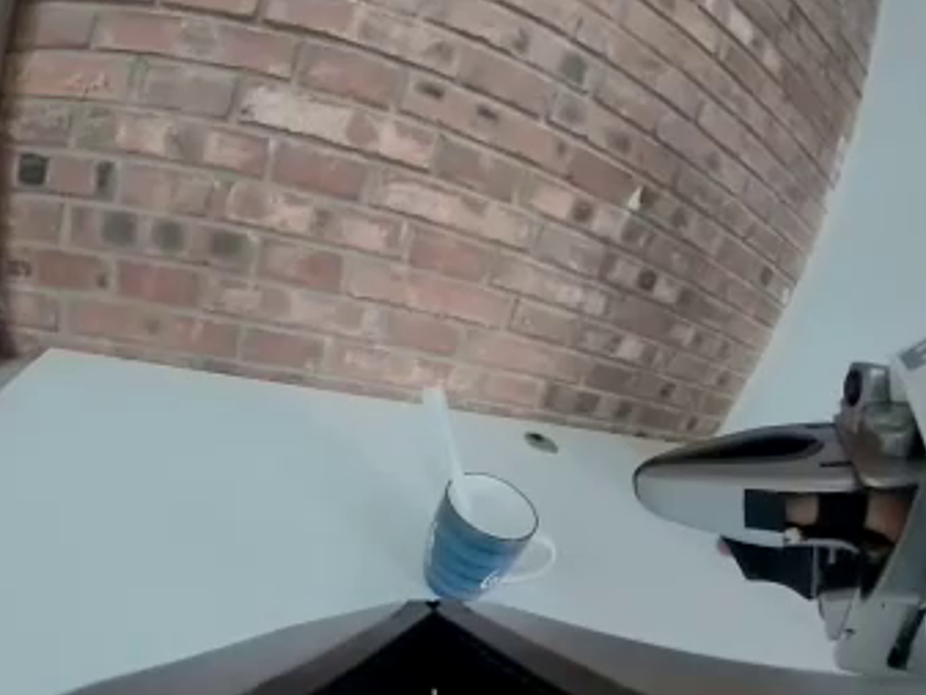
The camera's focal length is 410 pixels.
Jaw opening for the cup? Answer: About 9.0 centimetres
